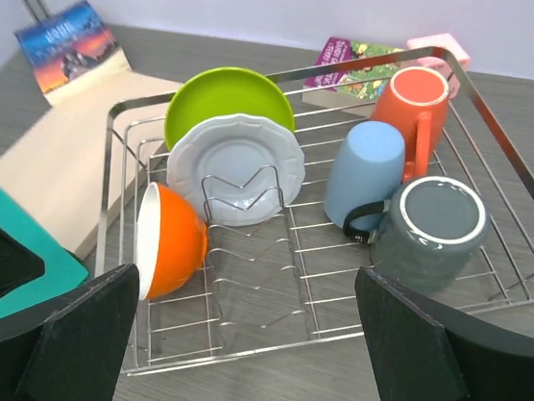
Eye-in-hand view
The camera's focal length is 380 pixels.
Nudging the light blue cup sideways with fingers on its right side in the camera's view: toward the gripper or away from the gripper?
Toward the gripper

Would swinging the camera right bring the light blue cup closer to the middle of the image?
Yes

